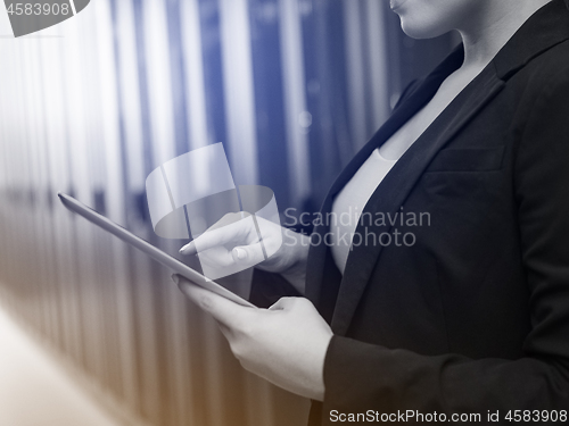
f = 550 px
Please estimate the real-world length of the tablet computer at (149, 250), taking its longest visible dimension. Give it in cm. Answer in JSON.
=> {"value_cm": 23.0}
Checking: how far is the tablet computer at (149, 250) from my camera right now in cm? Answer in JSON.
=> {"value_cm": 55.5}
